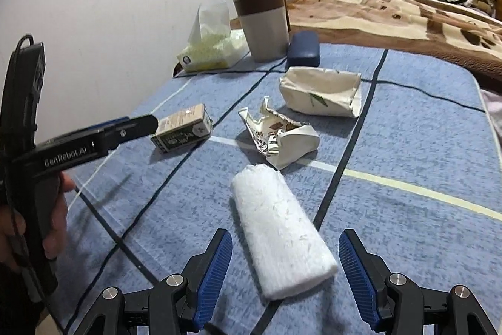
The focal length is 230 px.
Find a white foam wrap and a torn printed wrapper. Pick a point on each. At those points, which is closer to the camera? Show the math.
White foam wrap: at (281, 232), depth: about 14.5 cm
Torn printed wrapper: at (277, 140), depth: about 19.9 cm
Depths: 14.5 < 19.9
Closer to the camera: white foam wrap
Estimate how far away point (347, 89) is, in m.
0.25
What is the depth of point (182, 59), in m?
0.41
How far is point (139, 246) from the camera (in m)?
0.18
